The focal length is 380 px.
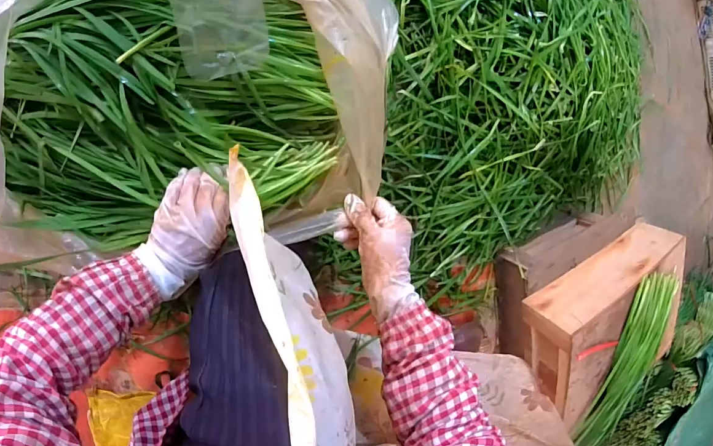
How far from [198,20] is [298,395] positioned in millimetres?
340

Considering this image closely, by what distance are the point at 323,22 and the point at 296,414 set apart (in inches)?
13.25

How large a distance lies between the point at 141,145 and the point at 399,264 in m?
0.303

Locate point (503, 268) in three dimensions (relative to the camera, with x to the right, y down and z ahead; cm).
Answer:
(28.4, 8.4, 67.9)

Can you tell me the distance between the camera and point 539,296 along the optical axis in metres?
0.553

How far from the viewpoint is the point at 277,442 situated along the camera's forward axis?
18.7 cm

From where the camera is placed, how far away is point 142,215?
1.211 ft

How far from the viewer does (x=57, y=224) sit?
33.3 cm

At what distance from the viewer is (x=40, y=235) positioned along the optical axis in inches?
12.49

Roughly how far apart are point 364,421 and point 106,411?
35.5 cm

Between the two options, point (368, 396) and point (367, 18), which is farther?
point (368, 396)

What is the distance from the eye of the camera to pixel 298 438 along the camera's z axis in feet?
0.613

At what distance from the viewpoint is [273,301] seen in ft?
0.725

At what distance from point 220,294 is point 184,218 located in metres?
0.099

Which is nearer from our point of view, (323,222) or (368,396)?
(323,222)

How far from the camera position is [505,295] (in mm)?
693

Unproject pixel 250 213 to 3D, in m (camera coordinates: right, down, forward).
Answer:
(-0.070, -0.007, 0.244)

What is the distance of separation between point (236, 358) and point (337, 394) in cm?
7.5

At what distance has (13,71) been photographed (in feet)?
0.884

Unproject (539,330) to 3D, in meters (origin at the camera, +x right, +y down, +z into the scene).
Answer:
(0.297, 0.164, 0.532)
